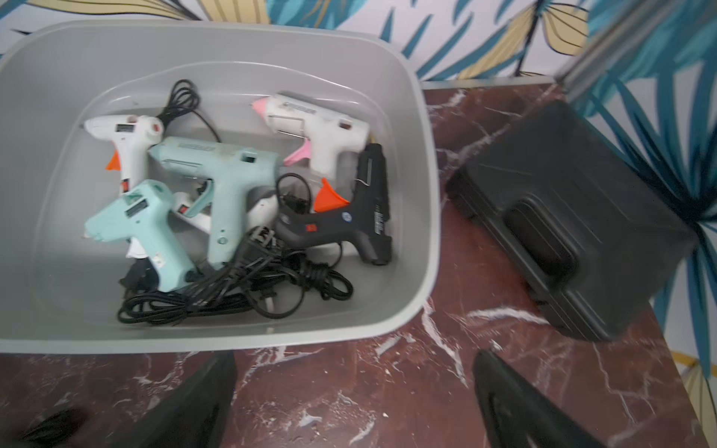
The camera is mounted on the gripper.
(1) Checking: how far is the surface at 502,350 from my camera right now? Roughly is fine. Tell me briefly.
Solution: 0.31 metres.
(2) Give the depth of the surface at 301,161 relative to the camera. Roughly is fine. Tell me briefly.
Solution: Roughly 0.33 metres from the viewpoint.
(3) Tell me how far it is between the surface at 55,428 and the surface at 524,130. Roughly is fine. Answer in a sentence.
Solution: It's about 0.60 metres.
(4) In three-dimensional space, how far apart are the surface at 502,350 and the surface at 301,161? Roughly is fine. Answer in a sentence.
Solution: My estimate is 0.34 metres.
(5) Which one is farther, camera-wise: the surface at 219,55 or the surface at 222,269? Answer in a sentence.
Solution: The surface at 219,55 is more distant.
(6) Estimate depth: the surface at 524,130. Roughly is fine. Answer in a sentence.
Solution: The camera is 0.32 metres from the surface at 524,130.
